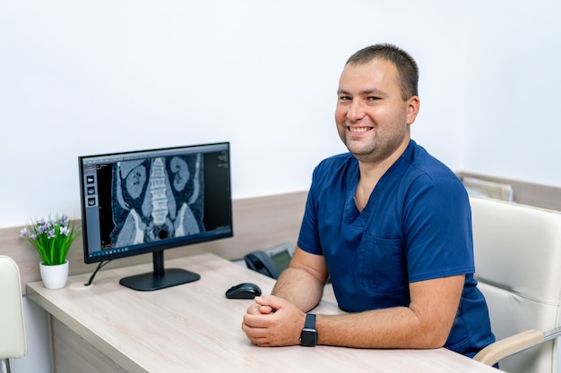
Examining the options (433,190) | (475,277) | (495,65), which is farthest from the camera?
(495,65)

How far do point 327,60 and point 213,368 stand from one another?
1.52m

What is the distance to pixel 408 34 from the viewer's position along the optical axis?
2.92 m

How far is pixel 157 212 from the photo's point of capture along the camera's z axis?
84.4 inches

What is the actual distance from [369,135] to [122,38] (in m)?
0.93

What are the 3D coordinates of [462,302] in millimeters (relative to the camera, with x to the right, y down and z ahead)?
(454, 290, 1759)

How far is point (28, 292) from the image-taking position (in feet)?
6.95

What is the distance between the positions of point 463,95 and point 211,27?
1.28 meters

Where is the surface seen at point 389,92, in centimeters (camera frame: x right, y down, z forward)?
(27, -23, 176)

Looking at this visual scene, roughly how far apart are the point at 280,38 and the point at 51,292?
1199 millimetres

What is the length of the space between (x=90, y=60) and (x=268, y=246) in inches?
36.7

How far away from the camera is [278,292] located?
74.9 inches

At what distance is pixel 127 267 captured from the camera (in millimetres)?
2305

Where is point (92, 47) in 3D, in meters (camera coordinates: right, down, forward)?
(-0.58, -0.43, 2.19)

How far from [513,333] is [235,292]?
30.5 inches

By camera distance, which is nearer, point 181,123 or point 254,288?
point 254,288

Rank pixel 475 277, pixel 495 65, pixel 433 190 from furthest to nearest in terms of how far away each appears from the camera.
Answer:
pixel 495 65, pixel 475 277, pixel 433 190

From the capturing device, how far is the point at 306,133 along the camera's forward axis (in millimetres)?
2711

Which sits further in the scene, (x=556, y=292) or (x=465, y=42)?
(x=465, y=42)

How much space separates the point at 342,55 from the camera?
2.75 m

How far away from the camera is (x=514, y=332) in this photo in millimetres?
1942

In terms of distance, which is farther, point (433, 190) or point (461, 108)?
point (461, 108)

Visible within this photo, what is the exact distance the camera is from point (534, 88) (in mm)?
2811
